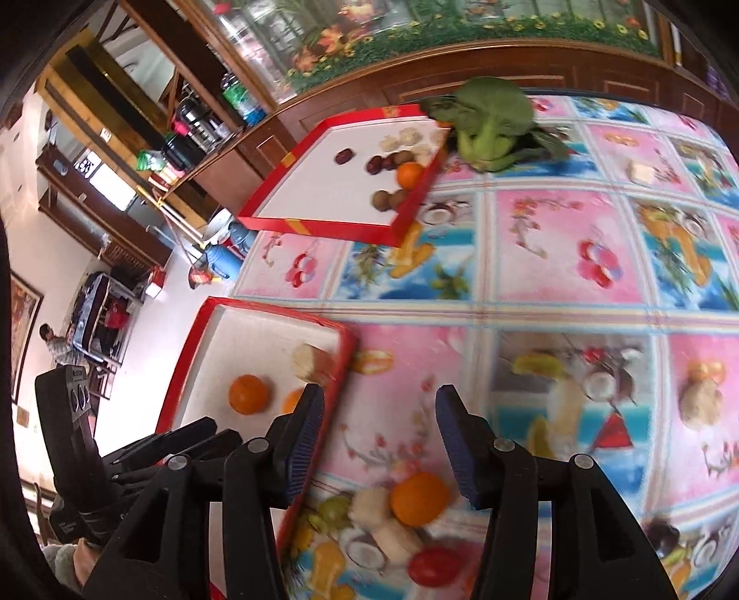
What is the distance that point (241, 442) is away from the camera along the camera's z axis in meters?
0.174

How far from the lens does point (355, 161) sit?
0.354 metres

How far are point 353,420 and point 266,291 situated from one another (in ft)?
0.608

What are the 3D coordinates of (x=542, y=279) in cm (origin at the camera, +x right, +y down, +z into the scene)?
(12.8, -2.9, 19.1)

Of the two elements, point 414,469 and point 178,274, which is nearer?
point 414,469

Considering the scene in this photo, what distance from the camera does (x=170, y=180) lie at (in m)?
1.253

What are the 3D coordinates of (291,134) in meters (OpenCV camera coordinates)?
(-0.414, -0.883, 1.119)

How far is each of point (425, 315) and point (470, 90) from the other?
226 mm

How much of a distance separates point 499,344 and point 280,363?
0.613 feet

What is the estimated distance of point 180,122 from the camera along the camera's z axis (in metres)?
1.066

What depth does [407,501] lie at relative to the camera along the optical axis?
0.457 feet

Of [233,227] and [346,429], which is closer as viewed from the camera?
[346,429]

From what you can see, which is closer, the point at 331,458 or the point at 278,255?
the point at 331,458

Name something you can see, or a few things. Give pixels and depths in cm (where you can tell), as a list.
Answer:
- tomato [432,566]
- flowery tablecloth [554,259]: 19.3 cm
- green vegetable [490,120]: 21.1 cm
- tray [203,333]: 29.3 cm

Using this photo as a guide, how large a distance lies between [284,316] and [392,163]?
21.8 cm

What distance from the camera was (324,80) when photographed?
875 millimetres

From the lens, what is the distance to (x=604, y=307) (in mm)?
160

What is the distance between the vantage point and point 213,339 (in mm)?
301
